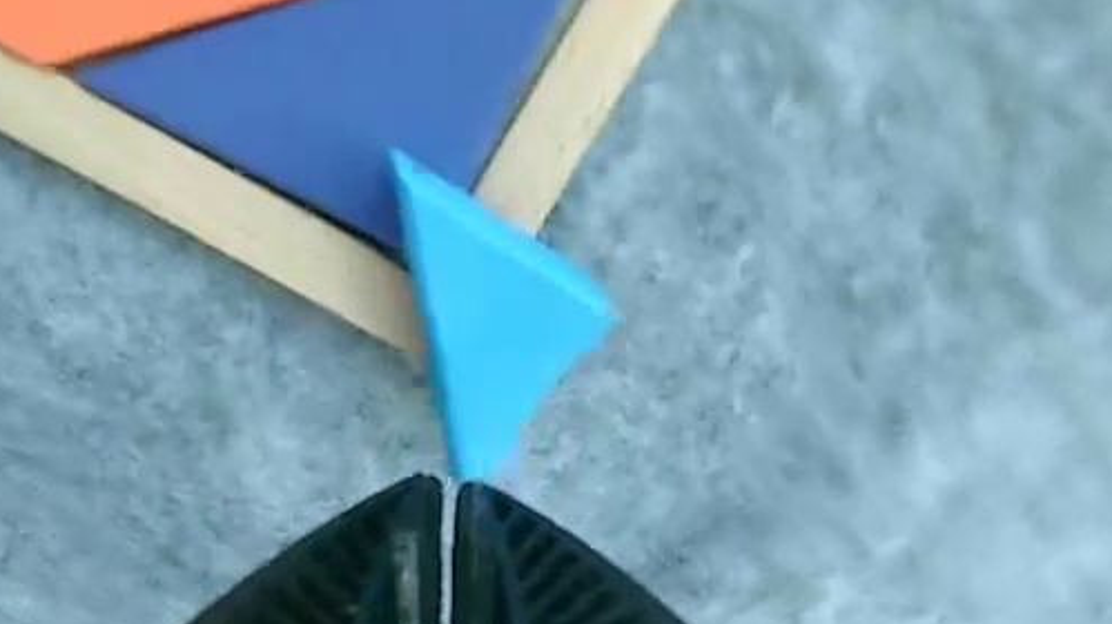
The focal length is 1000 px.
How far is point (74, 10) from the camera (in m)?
0.117
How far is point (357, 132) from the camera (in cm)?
12.2
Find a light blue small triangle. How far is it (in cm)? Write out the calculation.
Position in the image: (511, 315)
Edges: (422, 319), (595, 285)
Size in the image = sqrt((595 - 422)**2 + (319 - 285)**2) = 176 px
Physical size ~ 2.2 cm
Depth = focal length * physical size / size in the image = 1000 * 2.2 / 176 = 12.5 cm
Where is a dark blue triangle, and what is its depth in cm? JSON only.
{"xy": [411, 59], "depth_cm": 12.0}
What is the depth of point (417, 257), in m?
0.118
